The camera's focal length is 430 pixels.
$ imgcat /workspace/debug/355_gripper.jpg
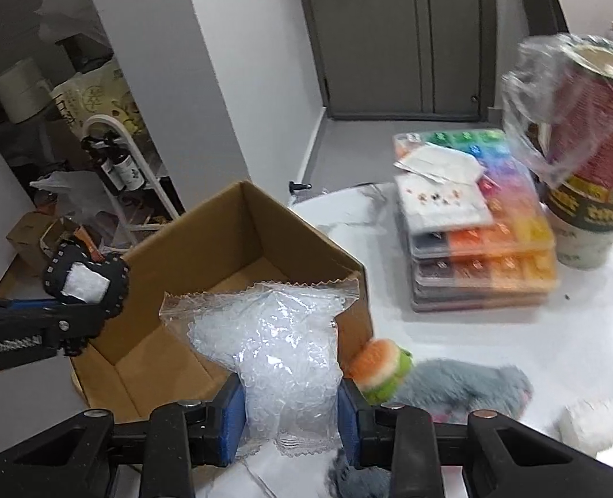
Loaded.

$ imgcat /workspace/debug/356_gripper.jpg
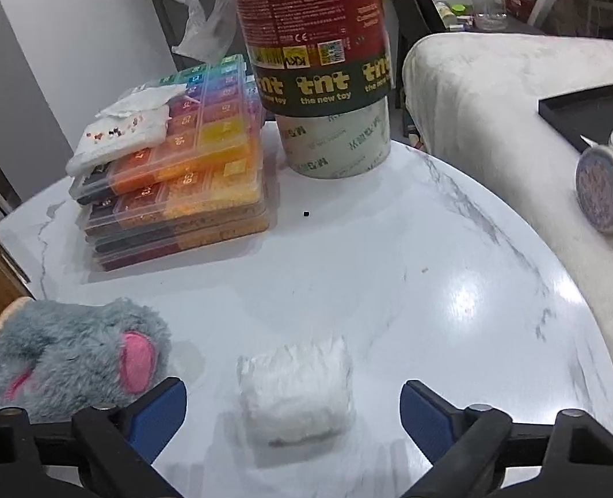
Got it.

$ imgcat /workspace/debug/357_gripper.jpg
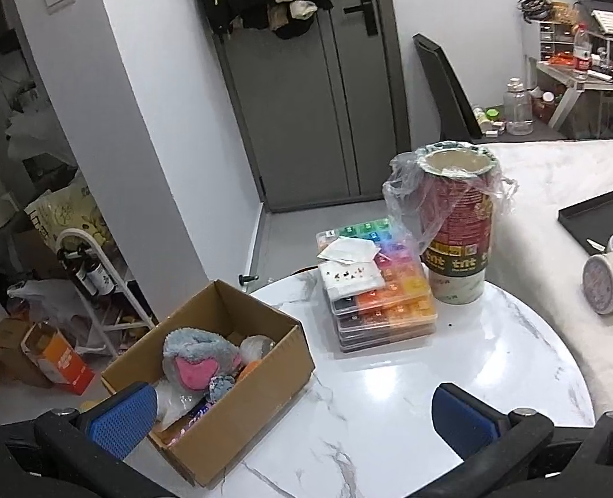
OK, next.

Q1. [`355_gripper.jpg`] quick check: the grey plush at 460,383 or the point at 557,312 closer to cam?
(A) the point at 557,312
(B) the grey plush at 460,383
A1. B

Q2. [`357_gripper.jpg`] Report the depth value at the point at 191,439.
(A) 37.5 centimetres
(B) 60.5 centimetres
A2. A

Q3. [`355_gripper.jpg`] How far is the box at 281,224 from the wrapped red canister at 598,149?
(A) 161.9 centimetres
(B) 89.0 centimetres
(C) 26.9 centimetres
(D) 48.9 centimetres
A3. C

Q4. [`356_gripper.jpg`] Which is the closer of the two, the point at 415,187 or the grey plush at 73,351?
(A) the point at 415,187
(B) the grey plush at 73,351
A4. B

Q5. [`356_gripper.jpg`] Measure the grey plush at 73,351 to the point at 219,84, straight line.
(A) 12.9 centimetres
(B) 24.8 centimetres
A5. B

